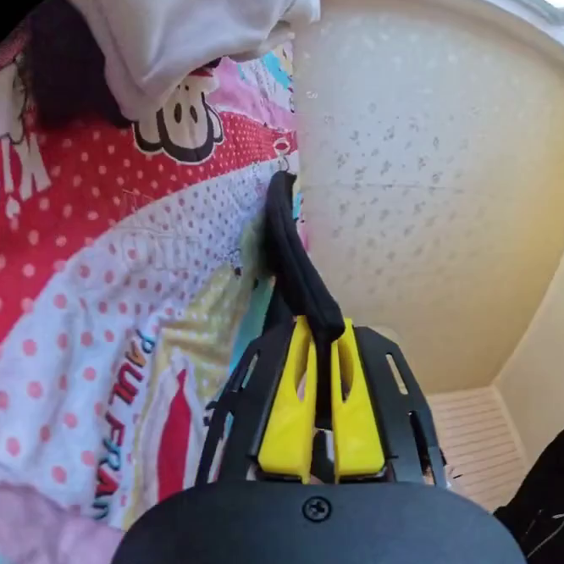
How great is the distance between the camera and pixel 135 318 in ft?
0.702

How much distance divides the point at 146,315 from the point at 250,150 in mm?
465

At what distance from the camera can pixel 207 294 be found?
35.1 centimetres

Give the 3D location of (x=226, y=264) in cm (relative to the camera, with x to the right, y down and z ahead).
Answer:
(-9.6, -3.1, 41.5)

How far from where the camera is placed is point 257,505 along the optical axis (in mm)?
40

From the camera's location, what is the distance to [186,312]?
0.297 metres

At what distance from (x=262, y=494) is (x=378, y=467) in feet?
0.110

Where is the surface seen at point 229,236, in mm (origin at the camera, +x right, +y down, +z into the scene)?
(-95, -83, 436)

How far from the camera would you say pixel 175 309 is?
0.913 feet

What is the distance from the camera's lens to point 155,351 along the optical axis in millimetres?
231

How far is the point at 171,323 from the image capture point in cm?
26.6

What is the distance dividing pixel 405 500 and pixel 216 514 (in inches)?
1.81

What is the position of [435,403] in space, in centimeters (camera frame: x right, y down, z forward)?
(160.6, 125.6, 194.8)

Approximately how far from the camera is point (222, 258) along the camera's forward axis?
0.404 metres

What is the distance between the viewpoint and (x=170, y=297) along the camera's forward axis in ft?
0.895
